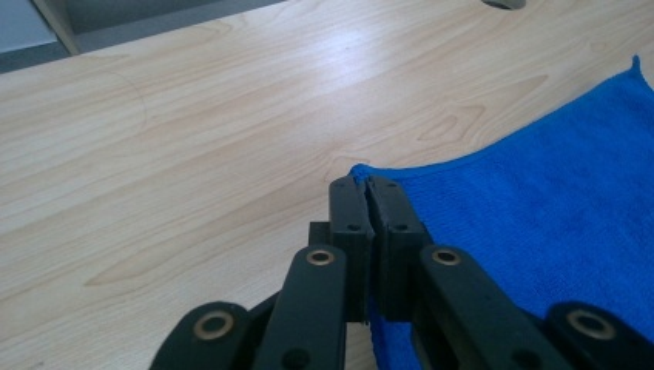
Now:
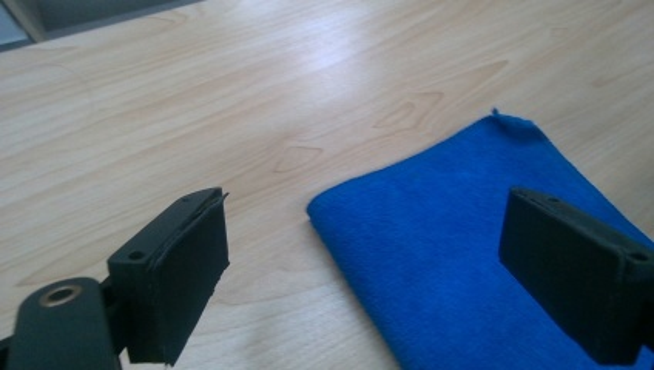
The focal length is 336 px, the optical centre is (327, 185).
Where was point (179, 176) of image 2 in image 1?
[232, 183]
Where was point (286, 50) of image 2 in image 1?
[328, 61]
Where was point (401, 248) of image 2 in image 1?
hidden
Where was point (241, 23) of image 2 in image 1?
[283, 34]
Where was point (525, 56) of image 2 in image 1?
[565, 71]
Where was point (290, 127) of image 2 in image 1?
[337, 137]
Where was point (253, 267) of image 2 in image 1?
hidden
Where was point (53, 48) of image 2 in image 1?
[106, 56]
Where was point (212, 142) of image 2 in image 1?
[261, 151]
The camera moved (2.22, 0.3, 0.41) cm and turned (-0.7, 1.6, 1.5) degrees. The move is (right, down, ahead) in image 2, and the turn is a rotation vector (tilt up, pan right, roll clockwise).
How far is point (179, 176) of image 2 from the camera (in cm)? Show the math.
In image 1: (232, 183)
Lens distortion: small
With the camera's turn undone = (232, 183) rotated by (0.7, -1.6, -1.5) degrees = (222, 181)
Shift in x = 222 − 179 = 43 px
Pixels from centre = 222 − 327 = -105 px
Depth = (focal length × move right − pixels from centre × move ahead) ÷ shift = (336 × 2.22 − (-105) × 0.41) ÷ 43 = (745.92 − (-43.05)) ÷ 43 = 788.97 ÷ 43 = 18.3 cm
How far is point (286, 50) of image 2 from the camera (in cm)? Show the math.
In image 1: (328, 61)
Lens distortion: small
With the camera's turn undone = (328, 61) rotated by (0.7, -1.6, -1.5) degrees = (315, 56)
Shift in x = 315 − 286 = 29 px
Pixels from centre = 315 − 327 = -12 px
Depth = (focal length × move right − pixels from centre × move ahead) ÷ shift = (336 × 2.22 − (-12) × 0.41) ÷ 29 = (745.92 − (-4.92)) ÷ 29 = 750.84 ÷ 29 = 25.9 cm
